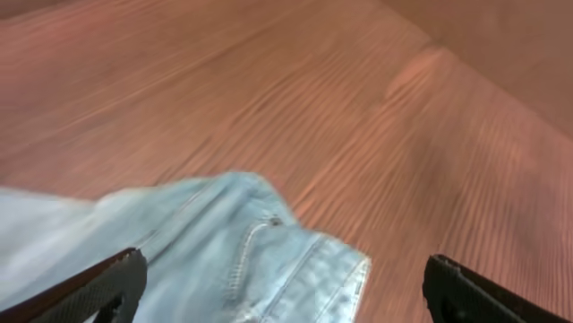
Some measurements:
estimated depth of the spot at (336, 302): 27cm
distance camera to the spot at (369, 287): 29cm
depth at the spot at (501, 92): 57cm
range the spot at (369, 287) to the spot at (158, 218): 22cm
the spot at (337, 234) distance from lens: 31cm
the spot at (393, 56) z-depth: 52cm
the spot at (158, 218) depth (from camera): 27cm
